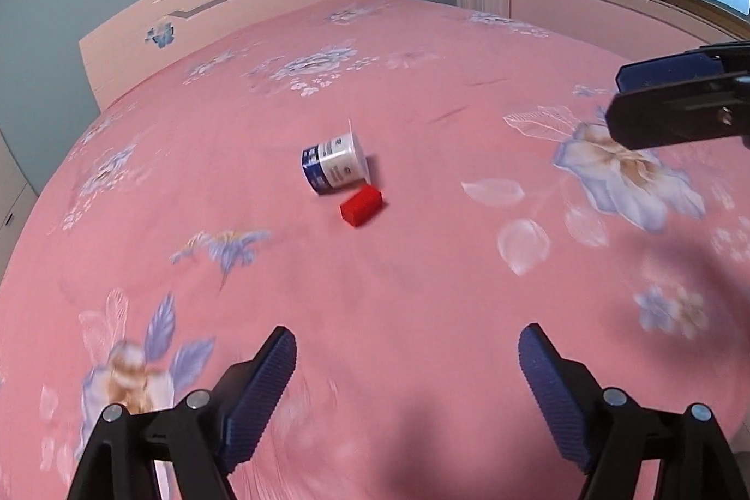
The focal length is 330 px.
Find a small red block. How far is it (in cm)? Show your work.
Location: (360, 206)
Edges: (345, 220), (381, 191)
Span in the image = sqrt((381 - 345)^2 + (220 - 191)^2) = 46 px
True span ≈ 4.6 cm
Distance from the camera = focal length * true span / span in the image = 330 * 4.6 / 46 = 33.0 cm
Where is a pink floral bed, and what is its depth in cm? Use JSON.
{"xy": [461, 274], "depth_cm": 26.7}
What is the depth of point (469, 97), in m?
0.466
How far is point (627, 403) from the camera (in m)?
0.066
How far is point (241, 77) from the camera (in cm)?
75.3
